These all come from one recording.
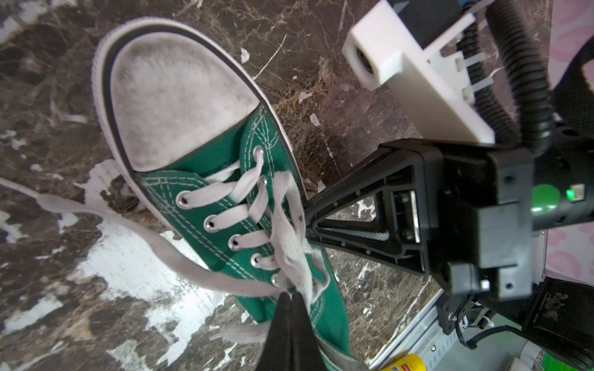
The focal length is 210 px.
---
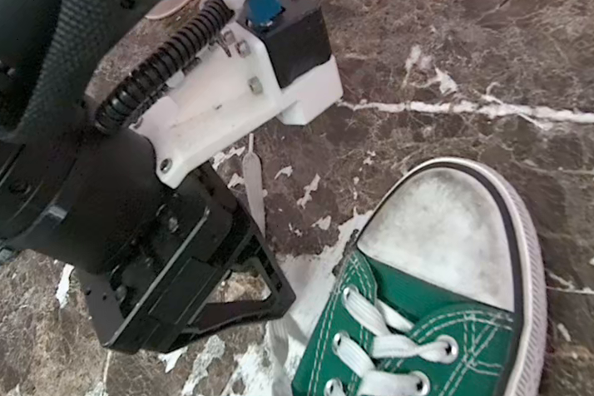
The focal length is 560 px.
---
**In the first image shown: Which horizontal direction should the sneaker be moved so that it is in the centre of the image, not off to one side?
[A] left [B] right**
[B] right

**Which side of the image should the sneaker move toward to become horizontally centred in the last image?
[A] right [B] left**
[B] left

